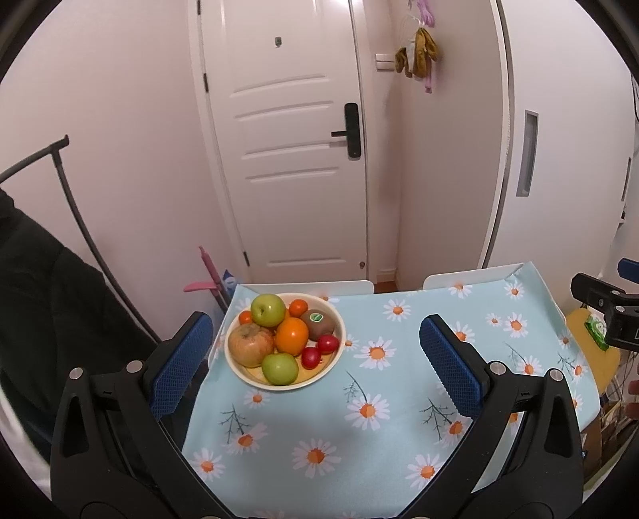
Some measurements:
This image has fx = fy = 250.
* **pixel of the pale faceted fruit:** no pale faceted fruit in this image
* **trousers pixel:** trousers not found
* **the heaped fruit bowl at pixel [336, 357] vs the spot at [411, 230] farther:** the spot at [411, 230]
